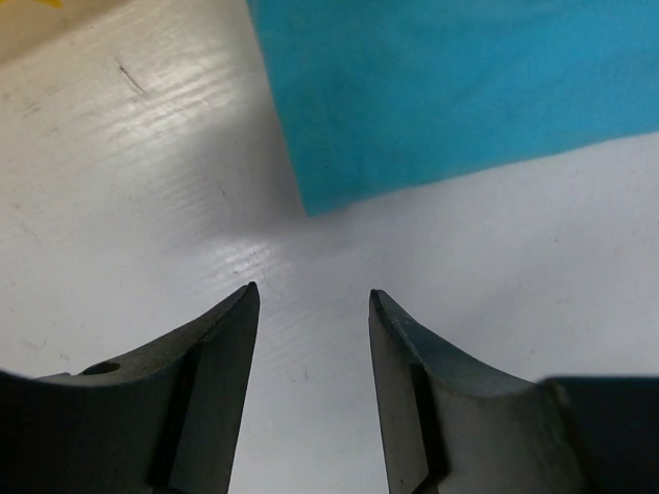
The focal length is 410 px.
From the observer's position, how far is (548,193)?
193mm

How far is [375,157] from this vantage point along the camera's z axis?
172 mm

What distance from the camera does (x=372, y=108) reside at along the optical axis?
16.4 cm

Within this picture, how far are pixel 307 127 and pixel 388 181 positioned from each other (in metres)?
0.04

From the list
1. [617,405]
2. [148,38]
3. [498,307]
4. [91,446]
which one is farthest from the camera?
[498,307]

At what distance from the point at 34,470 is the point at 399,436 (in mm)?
68

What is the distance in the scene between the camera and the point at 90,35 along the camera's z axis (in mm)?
142

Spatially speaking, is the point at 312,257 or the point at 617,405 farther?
the point at 312,257

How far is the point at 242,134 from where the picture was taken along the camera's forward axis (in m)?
0.16

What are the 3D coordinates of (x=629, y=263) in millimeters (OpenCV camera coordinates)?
(162, 9, 217)

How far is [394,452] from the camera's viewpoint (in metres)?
0.10

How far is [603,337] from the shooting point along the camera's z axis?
23.7 centimetres

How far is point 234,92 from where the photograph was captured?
0.511ft

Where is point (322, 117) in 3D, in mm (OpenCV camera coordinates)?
(-3, -52, 163)

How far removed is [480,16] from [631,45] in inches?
2.65

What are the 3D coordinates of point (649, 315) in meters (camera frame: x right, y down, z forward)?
(0.186, 0.040, 0.235)

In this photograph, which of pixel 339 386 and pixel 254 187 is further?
pixel 339 386

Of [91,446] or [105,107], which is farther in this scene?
[105,107]

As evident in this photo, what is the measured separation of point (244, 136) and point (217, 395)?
102mm

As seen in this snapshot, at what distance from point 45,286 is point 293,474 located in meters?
0.17

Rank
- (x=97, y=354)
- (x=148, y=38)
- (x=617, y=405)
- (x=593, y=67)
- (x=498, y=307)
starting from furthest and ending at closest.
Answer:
(x=498, y=307) → (x=97, y=354) → (x=593, y=67) → (x=148, y=38) → (x=617, y=405)

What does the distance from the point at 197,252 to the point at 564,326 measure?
0.20 m

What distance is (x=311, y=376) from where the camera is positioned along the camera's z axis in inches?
8.52
